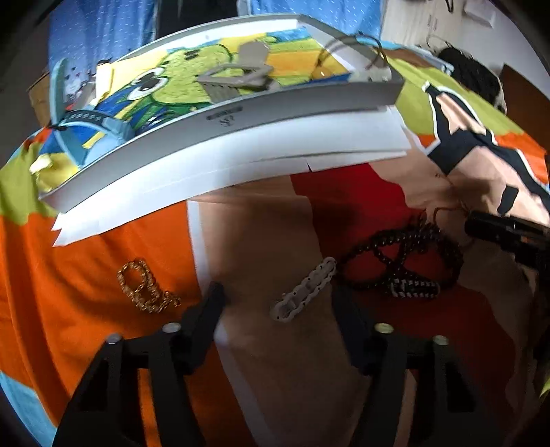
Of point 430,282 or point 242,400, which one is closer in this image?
point 242,400

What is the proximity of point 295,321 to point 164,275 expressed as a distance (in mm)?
88

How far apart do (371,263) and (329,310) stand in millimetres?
46

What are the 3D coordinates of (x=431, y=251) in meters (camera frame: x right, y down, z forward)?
(0.134, 0.017, 0.146)

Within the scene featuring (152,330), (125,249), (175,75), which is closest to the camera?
(152,330)

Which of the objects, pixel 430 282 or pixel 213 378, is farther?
pixel 430 282

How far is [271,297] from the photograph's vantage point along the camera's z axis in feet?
0.403

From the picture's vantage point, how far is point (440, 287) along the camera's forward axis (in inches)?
5.22

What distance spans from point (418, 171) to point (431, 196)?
3.3 cm

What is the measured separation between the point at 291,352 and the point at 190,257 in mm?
84

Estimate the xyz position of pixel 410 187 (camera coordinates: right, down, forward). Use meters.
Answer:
(0.124, -0.041, 0.164)

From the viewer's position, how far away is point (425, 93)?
0.708ft

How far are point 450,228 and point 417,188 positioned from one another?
0.175ft

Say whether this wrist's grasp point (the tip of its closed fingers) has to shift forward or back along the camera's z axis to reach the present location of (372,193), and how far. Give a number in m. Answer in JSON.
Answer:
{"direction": "forward", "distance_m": 0.027}

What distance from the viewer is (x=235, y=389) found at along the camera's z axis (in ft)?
0.253

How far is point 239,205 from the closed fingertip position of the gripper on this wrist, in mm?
57

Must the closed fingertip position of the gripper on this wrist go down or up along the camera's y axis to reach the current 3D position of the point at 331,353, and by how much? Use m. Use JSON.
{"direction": "down", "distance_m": 0.032}

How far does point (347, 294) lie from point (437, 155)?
237mm

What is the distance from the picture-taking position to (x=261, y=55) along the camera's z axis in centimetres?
11.7

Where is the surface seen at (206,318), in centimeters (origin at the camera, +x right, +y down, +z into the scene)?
(-3.2, 4.0, 8.8)

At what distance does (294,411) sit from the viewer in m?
0.069

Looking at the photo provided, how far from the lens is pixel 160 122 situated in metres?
0.144

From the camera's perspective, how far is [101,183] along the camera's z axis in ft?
0.392

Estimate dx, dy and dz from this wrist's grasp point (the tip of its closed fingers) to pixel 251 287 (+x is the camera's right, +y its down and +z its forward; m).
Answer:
(-0.015, -0.001, -0.007)

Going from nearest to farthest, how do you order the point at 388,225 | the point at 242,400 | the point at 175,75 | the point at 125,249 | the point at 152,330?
the point at 242,400, the point at 152,330, the point at 125,249, the point at 388,225, the point at 175,75

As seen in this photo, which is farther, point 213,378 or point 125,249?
point 125,249

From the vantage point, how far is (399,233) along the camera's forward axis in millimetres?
140
